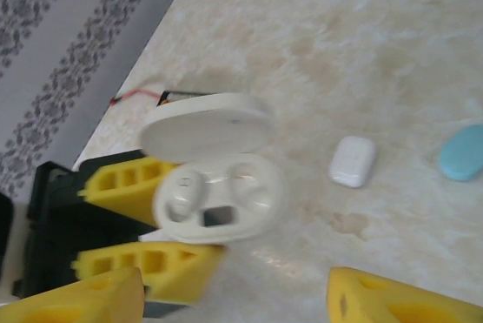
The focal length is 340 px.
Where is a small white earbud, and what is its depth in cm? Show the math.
Position in the image: (189, 188)
Edge pixels: (181, 215), (194, 170)
Apparent size = √((194 − 181)² + (215 − 170)²) = 47 px
Physical size ≈ 2.1 cm
Depth = focal length × physical size / apparent size = 340 × 2.1 / 47 = 15.2 cm
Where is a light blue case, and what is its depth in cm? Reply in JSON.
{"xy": [477, 146], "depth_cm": 32.9}
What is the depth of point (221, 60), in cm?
58.8
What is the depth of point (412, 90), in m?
0.41
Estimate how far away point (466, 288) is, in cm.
30.8
